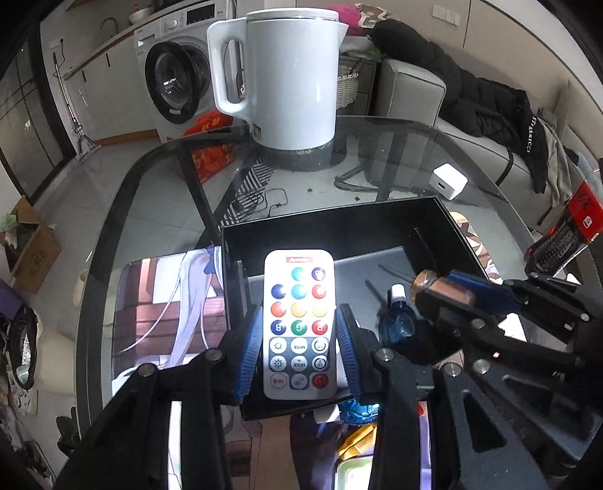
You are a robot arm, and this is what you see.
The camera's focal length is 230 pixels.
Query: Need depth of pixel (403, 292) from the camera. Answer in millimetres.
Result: It's roughly 183 millimetres from the lens.
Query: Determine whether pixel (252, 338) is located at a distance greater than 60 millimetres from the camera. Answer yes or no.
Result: Yes.
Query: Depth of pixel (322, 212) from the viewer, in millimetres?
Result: Its depth is about 162 millimetres.
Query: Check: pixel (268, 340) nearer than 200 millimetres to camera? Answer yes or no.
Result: Yes.
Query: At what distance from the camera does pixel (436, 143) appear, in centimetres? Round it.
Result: Approximately 39 centimetres.
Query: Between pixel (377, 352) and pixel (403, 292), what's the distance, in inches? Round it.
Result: The distance is about 5 inches.
